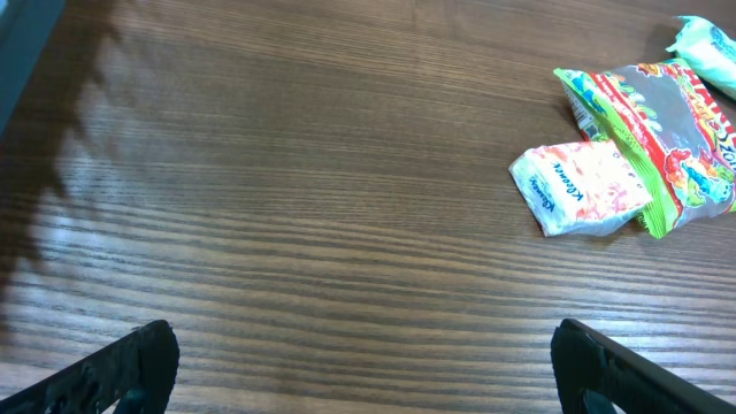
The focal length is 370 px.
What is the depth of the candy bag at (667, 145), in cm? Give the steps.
Actual size ≈ 12.3 cm
Edge pixels: (617, 69), (713, 215)
Size in pixels = √((713 − 617)² + (215 − 69)²) = 175 px
Distance = focal length × actual size / size in pixels = 370 × 12.3 / 175 = 26.0 cm
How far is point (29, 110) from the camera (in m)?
0.207
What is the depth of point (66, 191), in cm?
19.3
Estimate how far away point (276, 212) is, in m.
0.213
